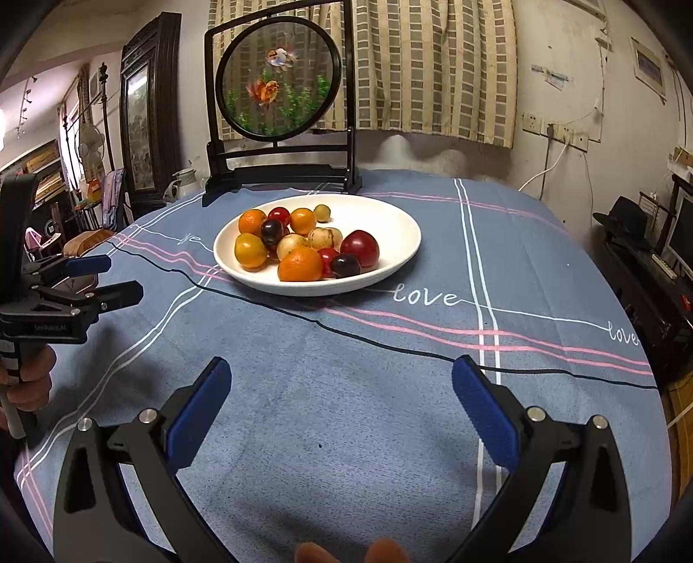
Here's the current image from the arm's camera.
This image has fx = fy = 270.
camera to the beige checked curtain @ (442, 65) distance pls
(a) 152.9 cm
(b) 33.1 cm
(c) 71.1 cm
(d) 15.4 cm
(c) 71.1 cm

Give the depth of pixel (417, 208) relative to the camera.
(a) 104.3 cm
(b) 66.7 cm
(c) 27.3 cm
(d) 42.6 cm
(d) 42.6 cm

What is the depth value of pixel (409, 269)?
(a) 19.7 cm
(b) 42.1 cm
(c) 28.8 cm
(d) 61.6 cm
(c) 28.8 cm

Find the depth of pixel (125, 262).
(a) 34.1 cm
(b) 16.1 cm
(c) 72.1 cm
(a) 34.1 cm

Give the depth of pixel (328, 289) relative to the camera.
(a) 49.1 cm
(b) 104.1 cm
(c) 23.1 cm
(c) 23.1 cm

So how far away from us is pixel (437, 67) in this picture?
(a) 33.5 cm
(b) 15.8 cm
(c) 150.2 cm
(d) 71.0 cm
(d) 71.0 cm

